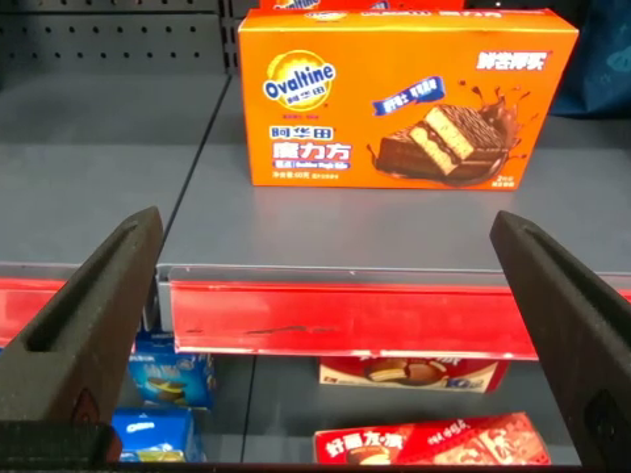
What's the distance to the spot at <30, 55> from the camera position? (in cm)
The spot at <30, 55> is at a depth of 45.6 centimeters.
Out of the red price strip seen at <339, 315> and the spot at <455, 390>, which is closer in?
Of the red price strip seen at <339, 315> and the spot at <455, 390>, the camera is closer to the red price strip seen at <339, 315>.
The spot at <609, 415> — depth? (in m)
In this image, the depth of the spot at <609, 415> is roughly 0.078 meters.
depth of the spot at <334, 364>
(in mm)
The estimated depth of the spot at <334, 364> from the camera is 626 millimeters.
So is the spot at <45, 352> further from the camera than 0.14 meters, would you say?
No.
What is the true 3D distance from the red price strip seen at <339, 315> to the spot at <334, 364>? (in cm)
As the crow flies, the red price strip seen at <339, 315> to the spot at <334, 364> is 41.7 centimeters.
